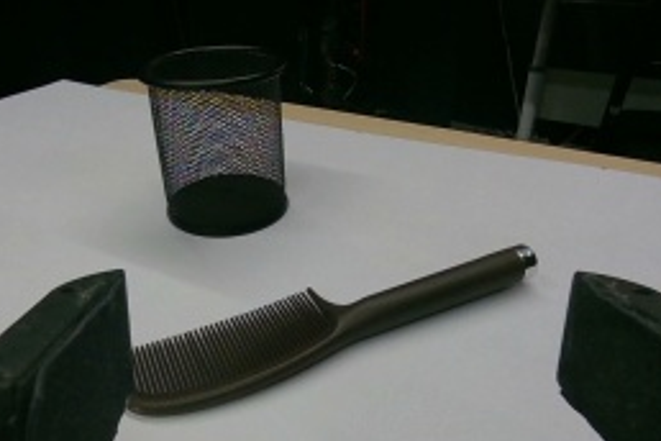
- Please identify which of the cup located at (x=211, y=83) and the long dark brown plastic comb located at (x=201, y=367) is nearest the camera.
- The long dark brown plastic comb, I think.
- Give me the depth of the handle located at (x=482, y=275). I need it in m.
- Somewhere near 0.282 m.
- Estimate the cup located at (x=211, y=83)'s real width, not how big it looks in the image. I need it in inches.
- Around 2.9 in, I'd say.
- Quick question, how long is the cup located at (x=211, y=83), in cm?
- Approximately 12.5 cm.
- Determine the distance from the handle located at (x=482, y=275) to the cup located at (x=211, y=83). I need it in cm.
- It's about 17.4 cm.
